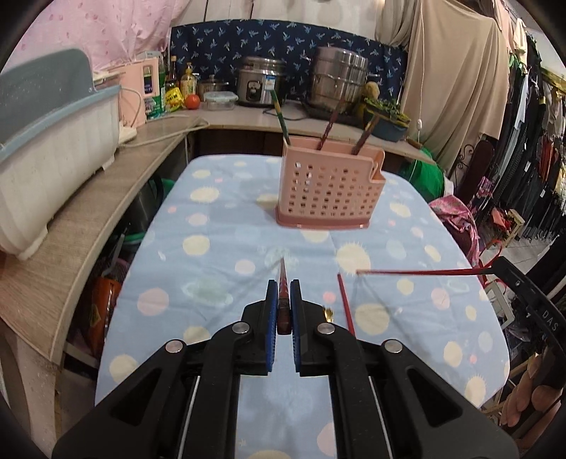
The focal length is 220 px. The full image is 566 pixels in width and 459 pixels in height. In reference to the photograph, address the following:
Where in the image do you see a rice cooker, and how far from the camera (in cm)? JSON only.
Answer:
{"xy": [260, 85], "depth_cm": 83.0}

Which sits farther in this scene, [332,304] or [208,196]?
[208,196]

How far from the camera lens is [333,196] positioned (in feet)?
1.14

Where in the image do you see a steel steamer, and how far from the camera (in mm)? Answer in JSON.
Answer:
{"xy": [338, 79], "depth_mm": 762}

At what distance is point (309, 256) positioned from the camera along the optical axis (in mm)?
338

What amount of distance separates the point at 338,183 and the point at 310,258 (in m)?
0.13

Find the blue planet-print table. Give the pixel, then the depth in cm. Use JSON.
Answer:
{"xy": [212, 254], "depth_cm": 31.5}

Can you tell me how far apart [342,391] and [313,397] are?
19.5 centimetres

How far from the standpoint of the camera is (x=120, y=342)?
187 mm

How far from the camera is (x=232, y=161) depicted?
1.802 feet

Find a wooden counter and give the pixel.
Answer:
(81, 219)

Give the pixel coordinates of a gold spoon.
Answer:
(329, 314)

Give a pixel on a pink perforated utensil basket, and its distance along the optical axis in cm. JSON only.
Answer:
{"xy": [329, 187], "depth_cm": 33.5}

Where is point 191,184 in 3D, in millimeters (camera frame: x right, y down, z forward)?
(-205, -99, 448)

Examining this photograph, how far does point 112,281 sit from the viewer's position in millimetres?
344

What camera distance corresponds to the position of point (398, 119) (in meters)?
0.77

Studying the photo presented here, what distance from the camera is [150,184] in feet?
1.98

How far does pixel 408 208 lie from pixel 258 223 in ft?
1.25

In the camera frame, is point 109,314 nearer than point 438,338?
No

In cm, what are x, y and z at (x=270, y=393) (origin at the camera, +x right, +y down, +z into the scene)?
(-1.4, 17.7, 18.5)

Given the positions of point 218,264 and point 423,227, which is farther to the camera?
point 423,227

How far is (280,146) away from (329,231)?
0.58 meters

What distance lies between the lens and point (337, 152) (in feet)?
1.16
